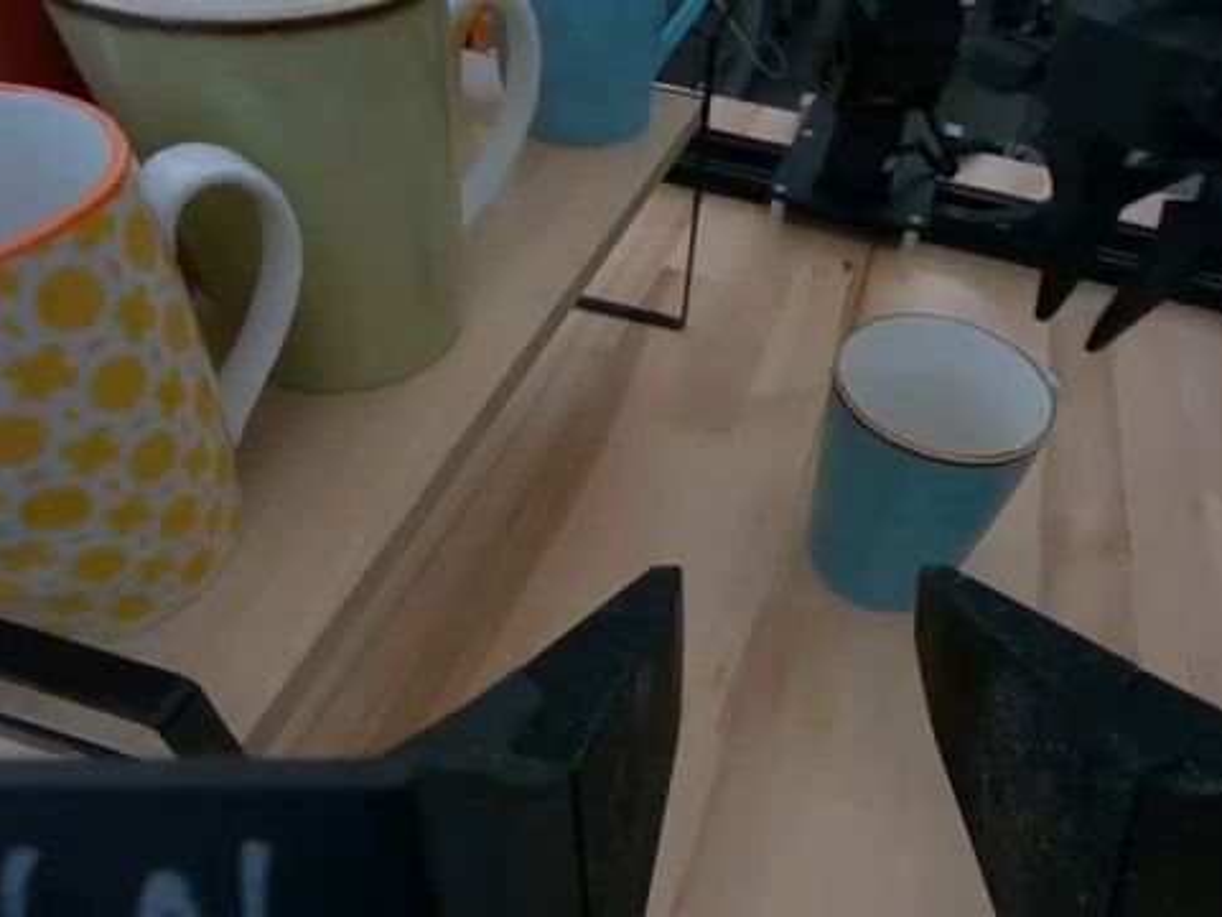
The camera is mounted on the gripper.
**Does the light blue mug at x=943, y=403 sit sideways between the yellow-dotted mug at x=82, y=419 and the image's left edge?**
no

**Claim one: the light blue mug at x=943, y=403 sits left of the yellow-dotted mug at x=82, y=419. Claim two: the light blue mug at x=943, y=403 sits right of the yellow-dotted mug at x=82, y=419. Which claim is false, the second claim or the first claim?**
the first claim

